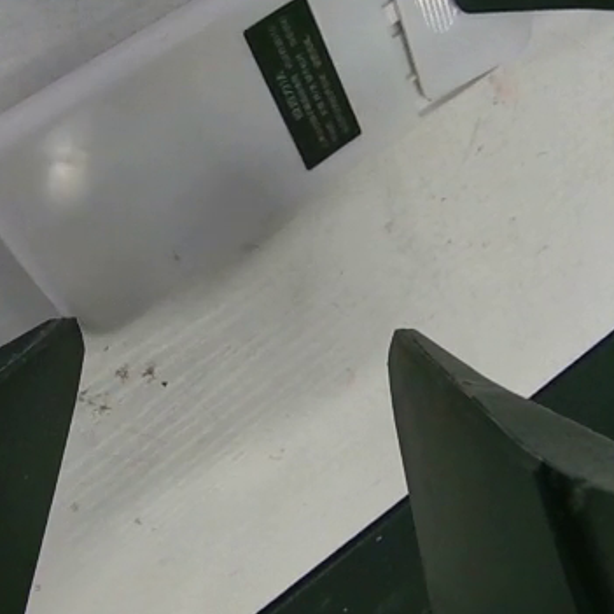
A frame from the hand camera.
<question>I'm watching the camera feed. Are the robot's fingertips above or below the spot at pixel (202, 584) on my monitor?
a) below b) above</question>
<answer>b)</answer>
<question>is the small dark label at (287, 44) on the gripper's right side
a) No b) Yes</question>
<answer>b)</answer>
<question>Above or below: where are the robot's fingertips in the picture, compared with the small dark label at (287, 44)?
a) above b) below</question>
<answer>b)</answer>
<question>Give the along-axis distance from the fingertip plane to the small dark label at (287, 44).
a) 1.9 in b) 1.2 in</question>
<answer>a)</answer>
